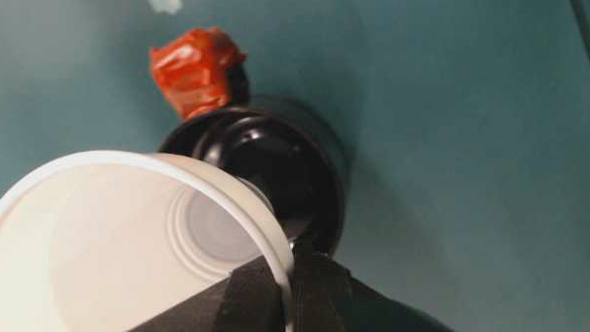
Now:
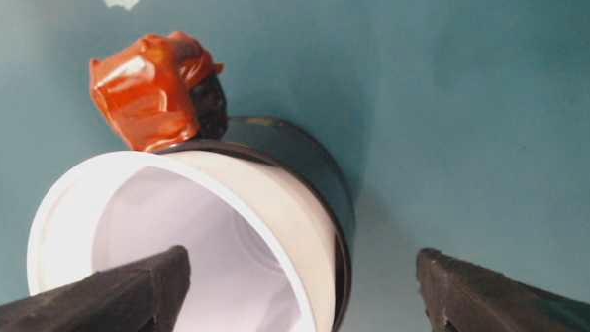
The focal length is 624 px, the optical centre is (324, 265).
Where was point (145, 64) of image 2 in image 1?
[192, 50]
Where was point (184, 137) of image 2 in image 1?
[220, 104]
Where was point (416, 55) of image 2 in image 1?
[398, 48]
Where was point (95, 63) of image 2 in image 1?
[155, 50]
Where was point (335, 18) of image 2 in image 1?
[334, 20]
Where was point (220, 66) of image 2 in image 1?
[244, 56]
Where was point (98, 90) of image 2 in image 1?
[158, 69]
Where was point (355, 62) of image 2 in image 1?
[350, 55]
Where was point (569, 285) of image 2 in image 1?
[526, 235]
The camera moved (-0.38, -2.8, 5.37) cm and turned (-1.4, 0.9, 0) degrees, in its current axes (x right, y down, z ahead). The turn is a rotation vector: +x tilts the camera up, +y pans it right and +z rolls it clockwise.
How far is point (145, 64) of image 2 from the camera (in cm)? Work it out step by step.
Match in image 1: (192, 50)
Lens distortion: small
With the camera's turn undone = (192, 50) rotated by (1.4, -0.9, 0) degrees = (181, 32)
Shift in x = 181 - 145 = 36 px
Pixels from centre = 181 - 324 = -143 px
Depth = (focal length * move right - pixels from centre * move ahead) / shift = (624 * (-0.38) - (-143) * 5.37) / 36 = (-237.12 - (-767.91)) / 36 = 530.79 / 36 = 14.7 cm
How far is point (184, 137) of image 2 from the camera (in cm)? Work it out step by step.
Match in image 1: (220, 104)
Lens distortion: small
With the camera's turn undone = (220, 104) rotated by (1.4, -0.9, 0) degrees = (209, 87)
Shift in y = 87 - 137 = -50 px
Pixels from centre = 87 - 265 = -178 px
Depth = (focal length * move down - pixels from centre * move ahead) / shift = (624 * (-2.8) - (-178) * 5.37) / (-50) = (-1747.2 - (-955.86)) / (-50) = -791.34 / (-50) = 15.8 cm
